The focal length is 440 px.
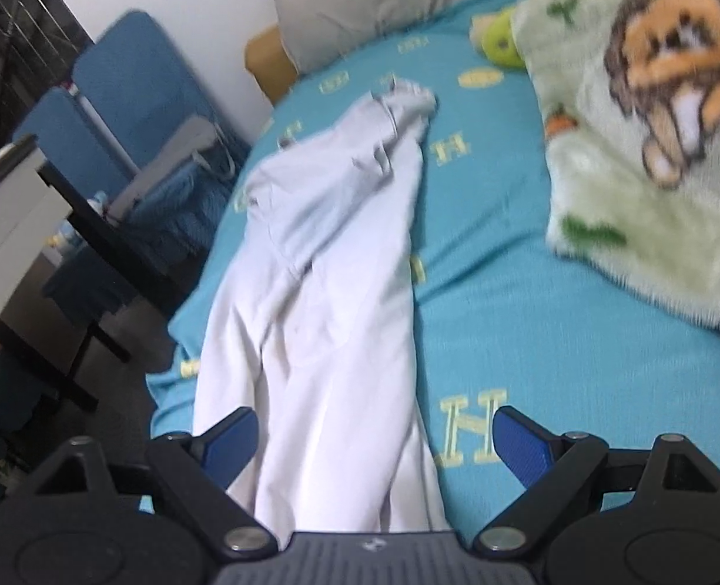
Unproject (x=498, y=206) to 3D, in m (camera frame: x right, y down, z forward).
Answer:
(0.120, -0.076, 0.364)

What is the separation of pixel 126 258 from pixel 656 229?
0.98 m

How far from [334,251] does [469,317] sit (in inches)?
6.77

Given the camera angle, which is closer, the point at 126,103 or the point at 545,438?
the point at 545,438

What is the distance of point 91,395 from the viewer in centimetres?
145.9

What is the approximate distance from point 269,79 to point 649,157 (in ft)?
3.68

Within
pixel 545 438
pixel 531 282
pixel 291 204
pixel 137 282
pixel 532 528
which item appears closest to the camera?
pixel 532 528

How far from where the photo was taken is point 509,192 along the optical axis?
0.37m

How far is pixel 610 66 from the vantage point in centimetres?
28.9

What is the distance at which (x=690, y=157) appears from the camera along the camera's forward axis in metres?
0.21

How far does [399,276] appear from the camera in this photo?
0.35 meters

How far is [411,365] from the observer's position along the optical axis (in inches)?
11.51

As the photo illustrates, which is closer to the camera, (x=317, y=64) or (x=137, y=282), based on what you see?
(x=137, y=282)

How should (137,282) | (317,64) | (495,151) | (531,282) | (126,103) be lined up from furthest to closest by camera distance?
(126,103)
(317,64)
(137,282)
(495,151)
(531,282)

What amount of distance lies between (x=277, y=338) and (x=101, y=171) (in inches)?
54.91

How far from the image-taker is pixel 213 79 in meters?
1.26

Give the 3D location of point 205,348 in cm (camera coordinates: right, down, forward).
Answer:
(-16.5, 5.8, 44.5)

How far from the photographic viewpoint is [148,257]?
1152mm

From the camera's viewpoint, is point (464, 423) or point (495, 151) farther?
point (495, 151)

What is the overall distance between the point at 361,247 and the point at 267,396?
157mm

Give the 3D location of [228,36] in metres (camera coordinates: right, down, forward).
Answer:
(-0.418, -0.806, 1.163)

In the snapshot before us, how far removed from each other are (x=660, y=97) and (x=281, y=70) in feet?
3.62

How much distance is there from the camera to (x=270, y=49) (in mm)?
1099
